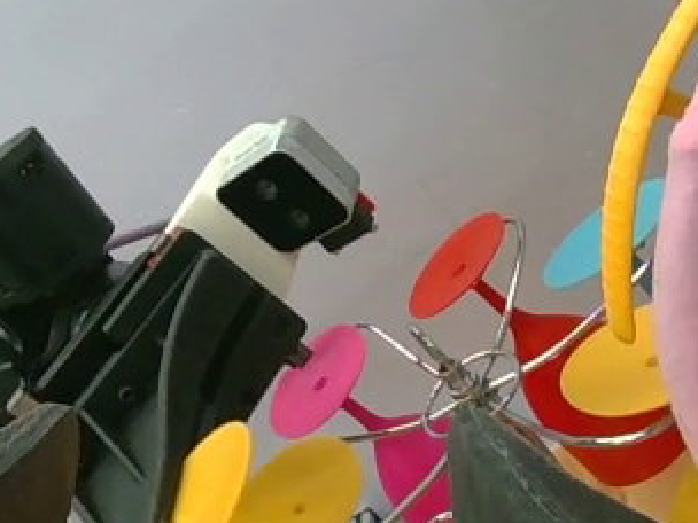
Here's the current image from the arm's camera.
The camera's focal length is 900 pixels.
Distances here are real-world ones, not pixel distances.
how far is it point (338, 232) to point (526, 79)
49.6 cm
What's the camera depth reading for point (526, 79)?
80.8 cm
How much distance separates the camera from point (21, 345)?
41.6 cm
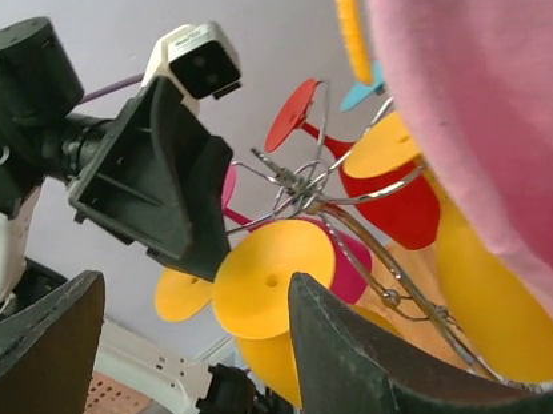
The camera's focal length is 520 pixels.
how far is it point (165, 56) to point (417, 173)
19.0 cm
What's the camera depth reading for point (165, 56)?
35.4 cm
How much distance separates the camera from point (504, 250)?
18.9 cm
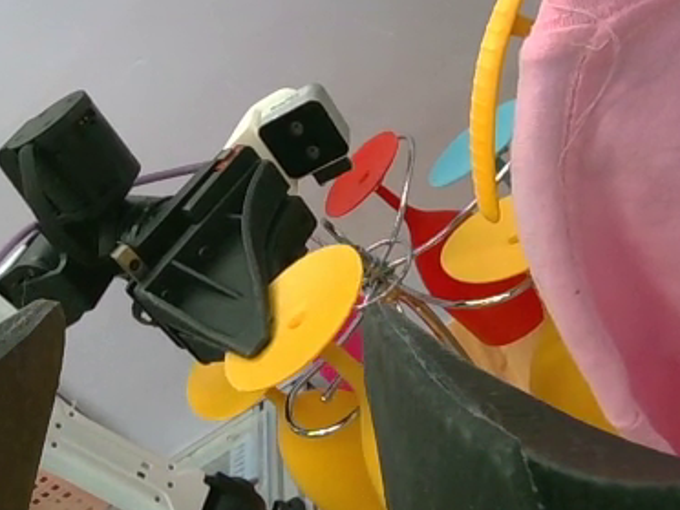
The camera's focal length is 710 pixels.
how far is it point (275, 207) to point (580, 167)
18.0 cm
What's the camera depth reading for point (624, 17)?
20.5 cm
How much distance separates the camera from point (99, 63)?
77.2 cm
